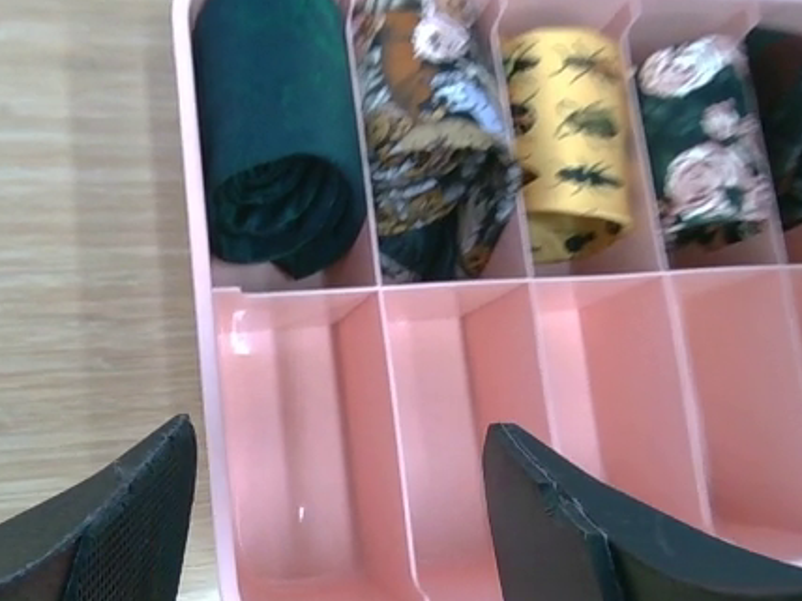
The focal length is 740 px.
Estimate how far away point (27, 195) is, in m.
0.295
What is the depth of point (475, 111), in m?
0.254
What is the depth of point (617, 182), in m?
0.283
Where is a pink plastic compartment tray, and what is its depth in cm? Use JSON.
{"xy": [761, 384], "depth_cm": 32.2}
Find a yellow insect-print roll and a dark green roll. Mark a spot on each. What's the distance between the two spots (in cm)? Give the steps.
Yellow insect-print roll: at (566, 79), depth ~ 27.6 cm
Dark green roll: at (267, 182), depth ~ 28.7 cm
Offset across the image ~ 12.0 cm
Depth offset = 28.7 - 27.6 = 1.1 cm
Total distance = sqrt(offset across the image**2 + depth offset**2) = sqrt(12.0**2 + 1.1**2) = 12.1 cm
